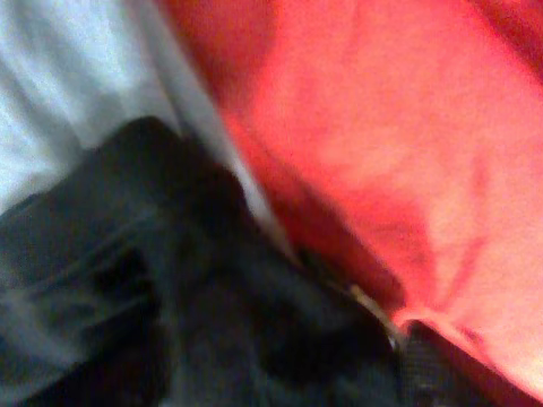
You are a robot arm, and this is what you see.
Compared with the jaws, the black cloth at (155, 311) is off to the left.
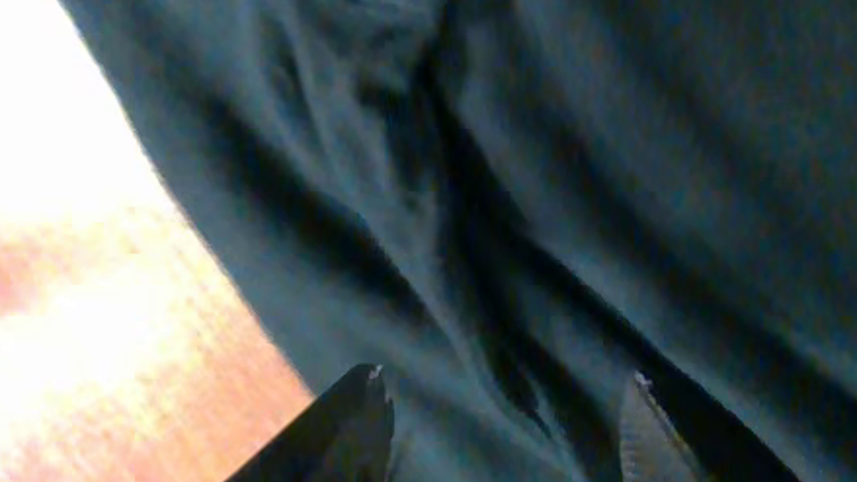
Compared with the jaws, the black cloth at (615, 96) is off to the right.
